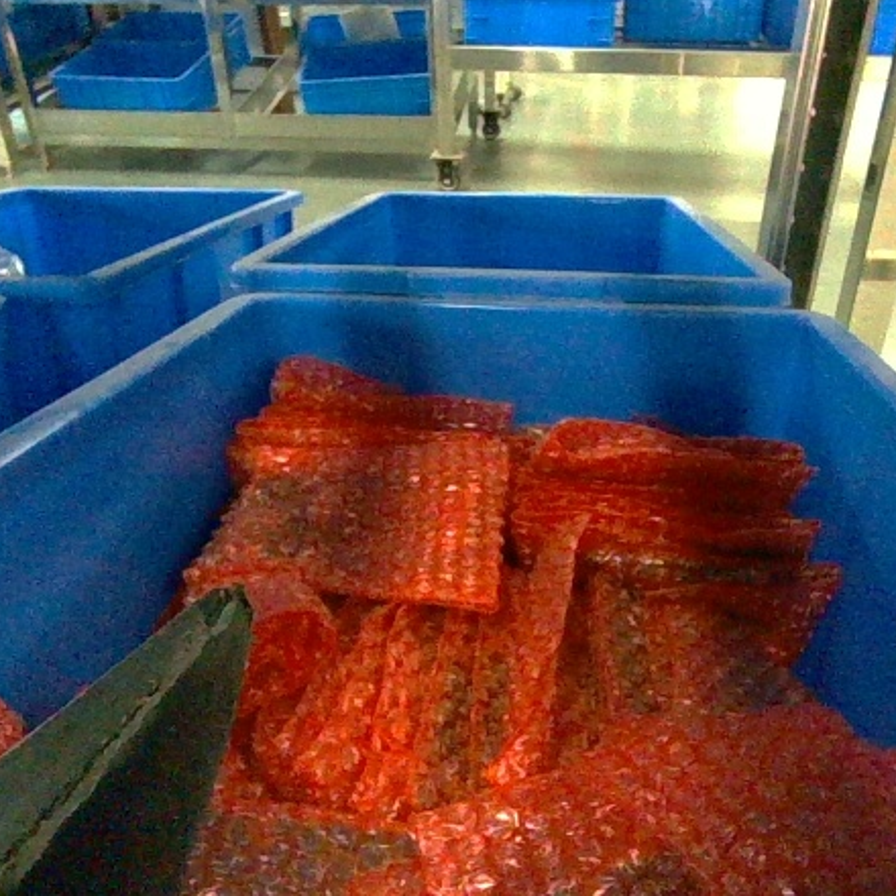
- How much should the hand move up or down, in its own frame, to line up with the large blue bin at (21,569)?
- 10.9 centimeters down
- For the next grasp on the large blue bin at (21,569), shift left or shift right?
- left
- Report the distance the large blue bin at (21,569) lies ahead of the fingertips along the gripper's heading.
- 13.4 centimeters
